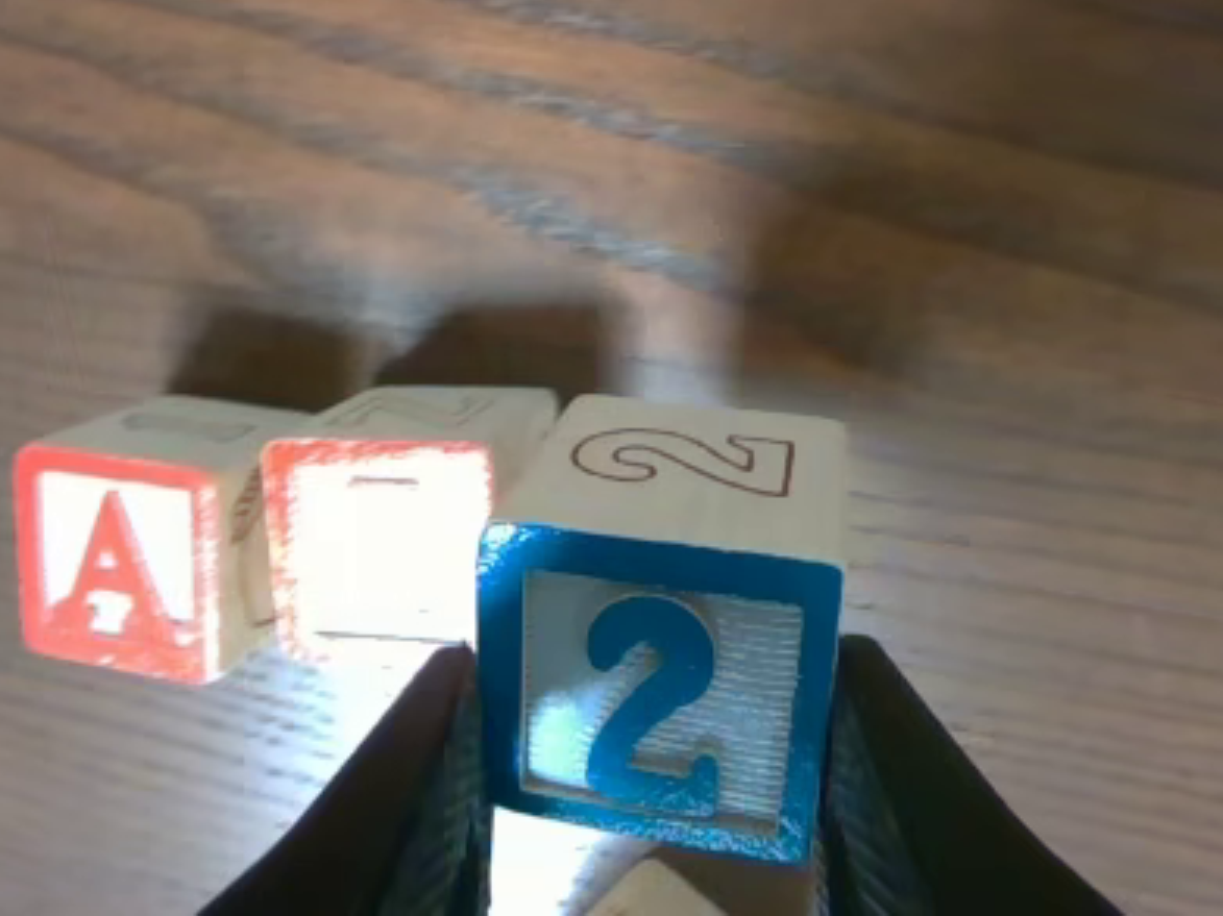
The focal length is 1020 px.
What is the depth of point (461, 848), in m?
0.079
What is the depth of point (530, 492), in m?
0.086
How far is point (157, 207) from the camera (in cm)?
15.7
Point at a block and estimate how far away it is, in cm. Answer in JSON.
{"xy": [661, 554], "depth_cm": 7.8}
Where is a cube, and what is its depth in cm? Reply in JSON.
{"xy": [383, 483], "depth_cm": 12.3}
